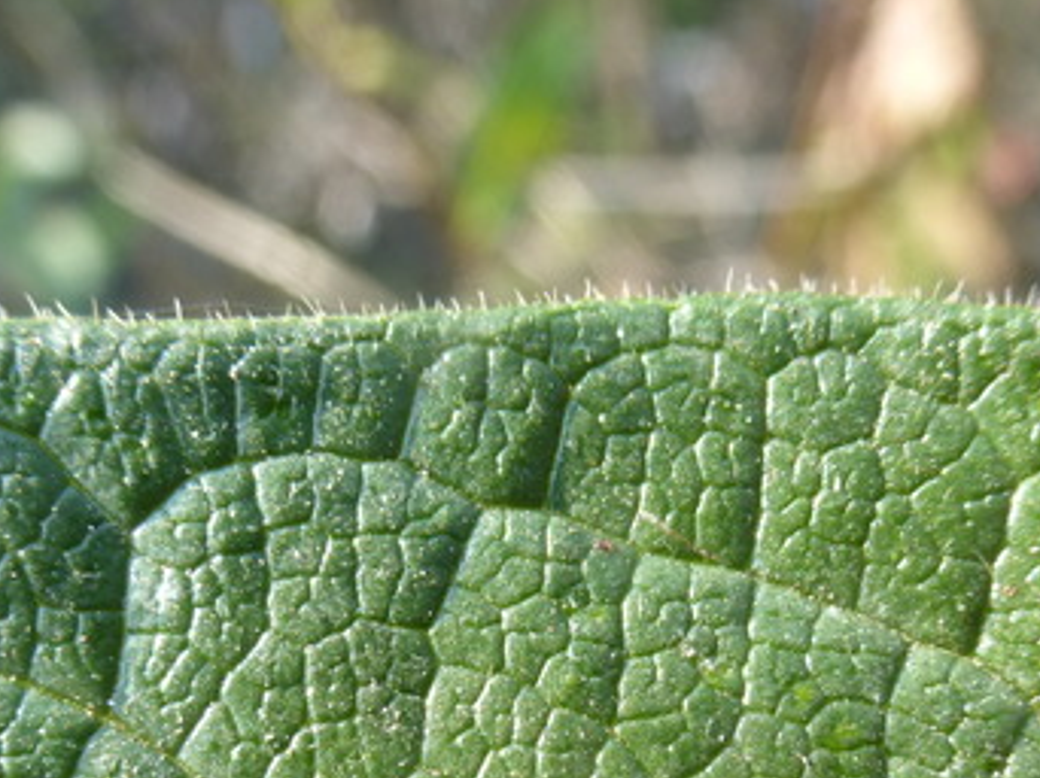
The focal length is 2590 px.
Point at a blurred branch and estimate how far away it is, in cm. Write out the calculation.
Location: (177, 186)
Opposite edges: (1, 13), (363, 308)
Size in pixels = sqrt((363 - 1)^2 + (308 - 13)^2) = 467 px
Actual size ≈ 6.0 cm
Distance = focal length * actual size / size in pixels = 2590 * 6.0 / 467 = 33.3 cm
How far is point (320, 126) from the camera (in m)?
0.358
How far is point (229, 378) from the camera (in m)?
0.141
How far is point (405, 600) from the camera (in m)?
0.142
